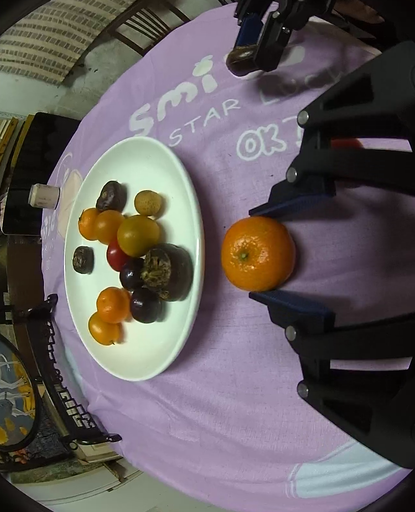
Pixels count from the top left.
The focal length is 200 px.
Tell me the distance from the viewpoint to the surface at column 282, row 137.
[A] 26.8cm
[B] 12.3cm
B
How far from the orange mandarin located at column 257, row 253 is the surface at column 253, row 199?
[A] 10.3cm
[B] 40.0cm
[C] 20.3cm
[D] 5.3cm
D
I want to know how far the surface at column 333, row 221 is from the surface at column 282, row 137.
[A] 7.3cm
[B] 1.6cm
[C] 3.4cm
A
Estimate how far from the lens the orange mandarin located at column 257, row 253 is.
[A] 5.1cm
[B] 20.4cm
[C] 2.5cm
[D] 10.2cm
D
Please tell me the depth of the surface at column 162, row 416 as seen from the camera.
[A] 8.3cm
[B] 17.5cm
B
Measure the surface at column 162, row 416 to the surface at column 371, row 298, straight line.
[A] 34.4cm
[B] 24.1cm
B
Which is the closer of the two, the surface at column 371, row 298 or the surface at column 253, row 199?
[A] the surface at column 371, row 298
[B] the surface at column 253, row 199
A
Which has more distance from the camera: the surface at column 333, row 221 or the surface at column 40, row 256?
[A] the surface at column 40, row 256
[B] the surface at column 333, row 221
A
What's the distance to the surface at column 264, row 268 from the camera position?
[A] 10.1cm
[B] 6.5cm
A
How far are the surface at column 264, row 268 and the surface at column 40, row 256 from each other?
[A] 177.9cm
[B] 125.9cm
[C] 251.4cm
B
